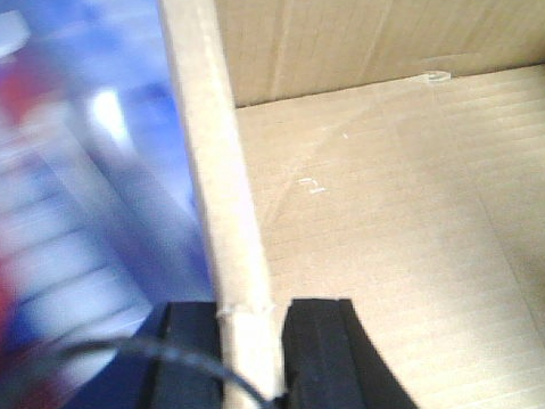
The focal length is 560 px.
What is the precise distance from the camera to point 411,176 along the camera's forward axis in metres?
0.325

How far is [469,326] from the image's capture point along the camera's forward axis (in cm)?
29.9

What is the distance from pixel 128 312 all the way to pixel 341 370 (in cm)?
26.7

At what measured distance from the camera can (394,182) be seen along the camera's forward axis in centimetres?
32.2

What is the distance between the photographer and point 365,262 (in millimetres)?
303

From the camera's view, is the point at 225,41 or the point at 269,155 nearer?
the point at 225,41

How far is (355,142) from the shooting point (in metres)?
0.328

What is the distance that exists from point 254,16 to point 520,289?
19.9 centimetres

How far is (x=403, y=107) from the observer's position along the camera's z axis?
340mm

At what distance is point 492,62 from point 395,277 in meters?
0.148

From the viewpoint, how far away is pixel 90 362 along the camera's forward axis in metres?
0.327

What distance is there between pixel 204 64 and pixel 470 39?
0.249 metres

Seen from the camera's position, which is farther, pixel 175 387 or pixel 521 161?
pixel 521 161

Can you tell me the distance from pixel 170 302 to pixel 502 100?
12.01 inches

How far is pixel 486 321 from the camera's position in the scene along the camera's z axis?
0.301 meters

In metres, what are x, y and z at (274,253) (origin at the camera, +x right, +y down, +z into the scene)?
(0.001, 0.026, 0.303)

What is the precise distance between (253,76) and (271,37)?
0.033 m

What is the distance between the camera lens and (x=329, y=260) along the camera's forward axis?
0.302 m

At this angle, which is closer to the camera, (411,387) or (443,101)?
(411,387)

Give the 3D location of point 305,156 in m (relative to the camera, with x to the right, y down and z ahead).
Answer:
(0.019, -0.028, 0.324)

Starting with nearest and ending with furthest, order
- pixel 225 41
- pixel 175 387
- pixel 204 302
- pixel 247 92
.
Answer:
pixel 175 387
pixel 204 302
pixel 225 41
pixel 247 92

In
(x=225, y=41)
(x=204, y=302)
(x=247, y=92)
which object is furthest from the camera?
(x=247, y=92)

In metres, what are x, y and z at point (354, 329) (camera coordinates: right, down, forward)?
(0.014, 0.022, 0.102)
